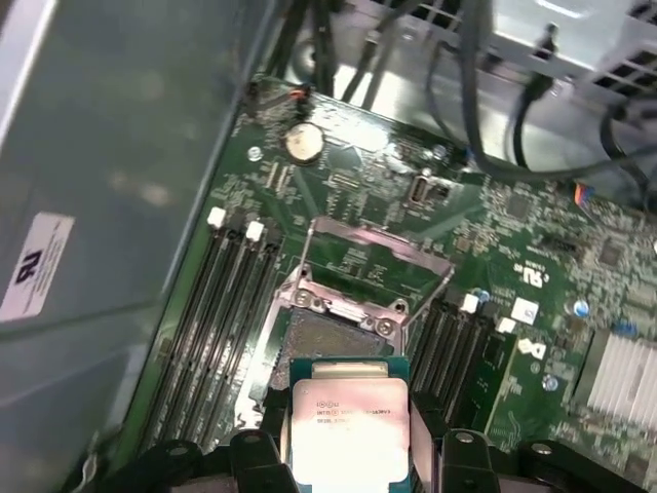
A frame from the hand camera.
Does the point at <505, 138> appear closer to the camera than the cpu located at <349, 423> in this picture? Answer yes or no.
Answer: No
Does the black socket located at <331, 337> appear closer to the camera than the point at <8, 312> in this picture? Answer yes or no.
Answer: No
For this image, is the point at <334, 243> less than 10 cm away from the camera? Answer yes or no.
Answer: No
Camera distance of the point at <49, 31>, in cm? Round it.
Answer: Estimated at 8 cm.
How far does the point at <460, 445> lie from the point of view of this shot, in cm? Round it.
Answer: That's 10 cm.
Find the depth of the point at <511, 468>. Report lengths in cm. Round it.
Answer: Approximately 10 cm.
